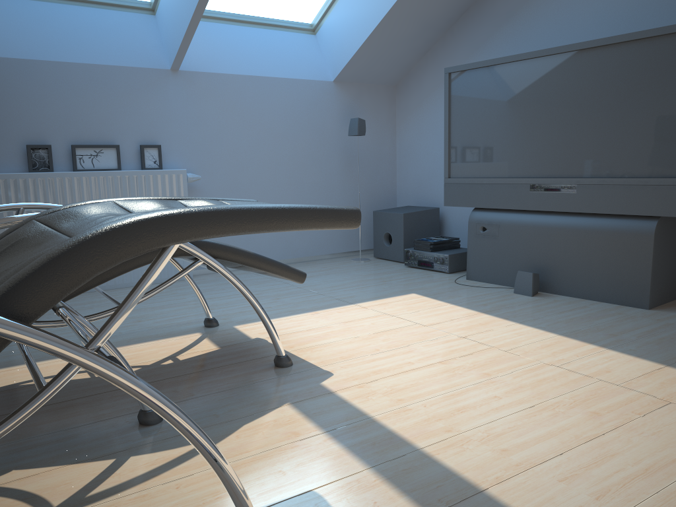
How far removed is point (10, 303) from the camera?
957 mm

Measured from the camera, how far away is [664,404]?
1900mm

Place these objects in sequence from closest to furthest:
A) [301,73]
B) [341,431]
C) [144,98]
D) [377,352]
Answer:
[341,431]
[377,352]
[144,98]
[301,73]

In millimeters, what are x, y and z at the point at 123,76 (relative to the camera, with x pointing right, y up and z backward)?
(-1466, 1209, -3993)

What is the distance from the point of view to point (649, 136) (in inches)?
120

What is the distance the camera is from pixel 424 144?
5.07m

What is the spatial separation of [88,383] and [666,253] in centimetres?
293

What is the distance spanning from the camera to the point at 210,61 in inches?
172

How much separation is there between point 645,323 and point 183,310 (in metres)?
2.43

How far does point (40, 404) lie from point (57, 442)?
2.72ft

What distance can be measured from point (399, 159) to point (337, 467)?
13.5 feet

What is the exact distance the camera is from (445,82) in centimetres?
404

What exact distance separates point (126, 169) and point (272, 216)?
317 centimetres

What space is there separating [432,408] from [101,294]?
4.34ft

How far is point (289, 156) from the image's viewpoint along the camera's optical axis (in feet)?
15.7

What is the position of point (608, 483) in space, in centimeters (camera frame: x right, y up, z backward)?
(67, -57, -144)

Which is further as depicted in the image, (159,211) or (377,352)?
(377,352)

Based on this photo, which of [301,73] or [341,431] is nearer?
[341,431]

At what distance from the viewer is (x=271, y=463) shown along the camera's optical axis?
158cm

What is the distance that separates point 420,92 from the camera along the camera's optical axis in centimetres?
505

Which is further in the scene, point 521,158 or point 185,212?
point 521,158

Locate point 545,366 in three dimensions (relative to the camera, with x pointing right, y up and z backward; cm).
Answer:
(81, -44, -228)

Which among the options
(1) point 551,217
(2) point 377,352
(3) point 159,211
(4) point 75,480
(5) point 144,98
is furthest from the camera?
(5) point 144,98
